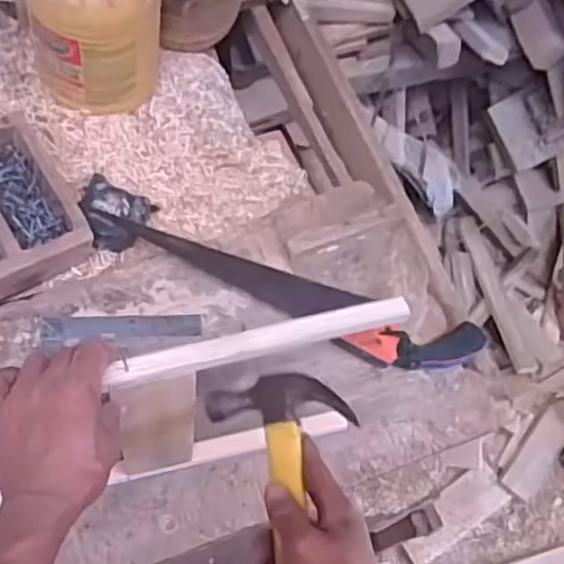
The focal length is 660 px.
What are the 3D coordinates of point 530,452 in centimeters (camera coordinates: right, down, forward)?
(53.6, 38.6, 148.6)

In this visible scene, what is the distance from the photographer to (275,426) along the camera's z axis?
544mm

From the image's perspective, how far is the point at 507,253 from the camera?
1.692 m

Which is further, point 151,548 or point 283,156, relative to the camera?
point 283,156

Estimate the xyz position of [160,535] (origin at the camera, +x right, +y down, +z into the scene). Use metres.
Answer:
(-0.132, 0.278, 0.670)

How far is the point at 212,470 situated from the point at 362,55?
0.953 metres

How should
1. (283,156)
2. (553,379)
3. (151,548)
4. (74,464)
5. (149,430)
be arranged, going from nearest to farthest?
1. (74,464)
2. (149,430)
3. (151,548)
4. (283,156)
5. (553,379)

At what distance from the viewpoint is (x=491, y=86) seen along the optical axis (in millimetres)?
1644

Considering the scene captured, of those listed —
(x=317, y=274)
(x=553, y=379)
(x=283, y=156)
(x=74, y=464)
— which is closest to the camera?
(x=74, y=464)

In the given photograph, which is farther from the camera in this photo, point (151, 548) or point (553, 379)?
point (553, 379)

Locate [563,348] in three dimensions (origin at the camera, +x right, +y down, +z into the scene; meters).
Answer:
(0.629, 0.171, 1.611)

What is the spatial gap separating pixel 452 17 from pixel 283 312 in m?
0.776

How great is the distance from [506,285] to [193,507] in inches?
44.08

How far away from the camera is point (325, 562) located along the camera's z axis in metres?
0.427

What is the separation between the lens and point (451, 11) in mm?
1326

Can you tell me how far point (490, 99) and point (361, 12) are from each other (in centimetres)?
45.3

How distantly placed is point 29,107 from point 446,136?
3.639 ft

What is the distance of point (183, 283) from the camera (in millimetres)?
824

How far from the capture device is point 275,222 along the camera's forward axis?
0.906 m

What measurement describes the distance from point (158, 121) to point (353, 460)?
1.715 feet

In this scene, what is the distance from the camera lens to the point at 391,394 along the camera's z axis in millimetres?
809

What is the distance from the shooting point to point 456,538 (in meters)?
1.408

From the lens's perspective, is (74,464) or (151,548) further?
(151,548)
